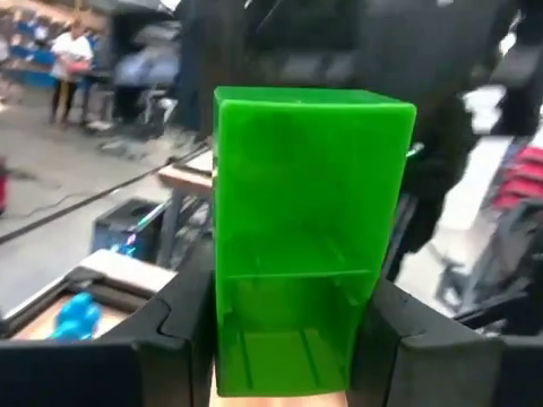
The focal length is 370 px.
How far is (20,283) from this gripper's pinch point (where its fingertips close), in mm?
2376

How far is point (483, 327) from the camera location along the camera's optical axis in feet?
1.906

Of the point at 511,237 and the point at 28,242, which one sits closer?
the point at 511,237

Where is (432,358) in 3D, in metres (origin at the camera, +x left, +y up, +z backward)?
(-0.024, -0.023, -0.056)

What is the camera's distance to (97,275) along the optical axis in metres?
0.677

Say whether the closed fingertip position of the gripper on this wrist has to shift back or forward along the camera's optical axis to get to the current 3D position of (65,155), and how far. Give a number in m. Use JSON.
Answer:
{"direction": "forward", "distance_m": 4.282}

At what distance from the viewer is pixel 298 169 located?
6.5cm

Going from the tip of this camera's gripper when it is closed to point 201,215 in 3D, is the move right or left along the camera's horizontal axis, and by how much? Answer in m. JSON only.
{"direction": "left", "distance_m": 0.543}

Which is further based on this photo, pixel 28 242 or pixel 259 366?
pixel 28 242

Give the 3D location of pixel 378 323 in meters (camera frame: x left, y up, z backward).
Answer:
(-0.020, -0.023, -0.071)

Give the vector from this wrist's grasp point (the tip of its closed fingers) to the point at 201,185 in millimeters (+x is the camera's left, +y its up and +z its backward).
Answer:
(319, 99, -1536)

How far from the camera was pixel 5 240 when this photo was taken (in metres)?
2.306

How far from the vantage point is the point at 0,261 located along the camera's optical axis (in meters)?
2.075

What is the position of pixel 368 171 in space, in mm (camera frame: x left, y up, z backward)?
(-17, 6, -66)

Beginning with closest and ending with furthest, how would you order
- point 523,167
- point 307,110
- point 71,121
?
point 307,110, point 523,167, point 71,121

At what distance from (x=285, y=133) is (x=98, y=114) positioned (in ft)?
19.256

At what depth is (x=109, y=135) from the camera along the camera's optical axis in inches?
209.07

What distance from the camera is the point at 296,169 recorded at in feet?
0.214

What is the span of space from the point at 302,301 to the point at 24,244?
280.7 centimetres

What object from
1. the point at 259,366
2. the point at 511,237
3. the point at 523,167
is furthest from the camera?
the point at 523,167

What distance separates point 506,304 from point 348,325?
598mm

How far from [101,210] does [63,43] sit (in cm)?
255.3

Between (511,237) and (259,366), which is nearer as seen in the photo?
(259,366)

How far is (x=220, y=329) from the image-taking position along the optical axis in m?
0.079

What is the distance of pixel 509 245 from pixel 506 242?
0.170 ft

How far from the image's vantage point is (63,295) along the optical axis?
620mm

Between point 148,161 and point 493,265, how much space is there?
4293 millimetres
